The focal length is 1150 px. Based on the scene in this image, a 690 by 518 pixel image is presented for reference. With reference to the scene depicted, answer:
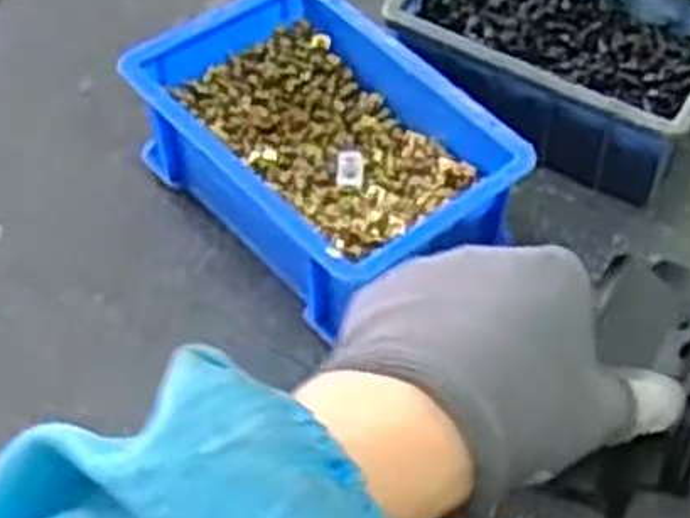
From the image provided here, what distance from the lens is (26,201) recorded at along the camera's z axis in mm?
500

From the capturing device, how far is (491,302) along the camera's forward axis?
0.352 m

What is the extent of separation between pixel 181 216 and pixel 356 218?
0.279 ft

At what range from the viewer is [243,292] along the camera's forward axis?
47.3 cm

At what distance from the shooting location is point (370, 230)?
0.444 metres

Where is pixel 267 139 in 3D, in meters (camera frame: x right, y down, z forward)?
(-0.033, -0.051, 0.493)

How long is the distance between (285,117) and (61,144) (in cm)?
10.2

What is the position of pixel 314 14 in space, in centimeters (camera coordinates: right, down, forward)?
(-1.3, -10.9, 51.4)

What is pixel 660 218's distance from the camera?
49.9 centimetres

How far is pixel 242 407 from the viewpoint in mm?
283

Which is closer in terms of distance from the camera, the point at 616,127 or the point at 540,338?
the point at 540,338

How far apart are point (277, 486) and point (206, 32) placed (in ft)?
0.906

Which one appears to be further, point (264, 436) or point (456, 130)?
point (456, 130)

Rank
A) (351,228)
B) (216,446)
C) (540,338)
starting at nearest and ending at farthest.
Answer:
(216,446) < (540,338) < (351,228)

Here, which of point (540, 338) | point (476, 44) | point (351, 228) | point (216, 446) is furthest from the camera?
point (476, 44)

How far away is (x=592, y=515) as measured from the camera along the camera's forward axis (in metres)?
0.406

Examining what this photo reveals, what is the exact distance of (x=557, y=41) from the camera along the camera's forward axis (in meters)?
0.522

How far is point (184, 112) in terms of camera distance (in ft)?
1.531

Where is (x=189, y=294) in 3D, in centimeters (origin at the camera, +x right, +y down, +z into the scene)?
(-6.2, 1.4, 47.2)

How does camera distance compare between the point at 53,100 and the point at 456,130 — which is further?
the point at 53,100

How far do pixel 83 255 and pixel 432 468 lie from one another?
22.6cm

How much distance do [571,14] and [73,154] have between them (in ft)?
0.773

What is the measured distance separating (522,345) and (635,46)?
0.227 meters
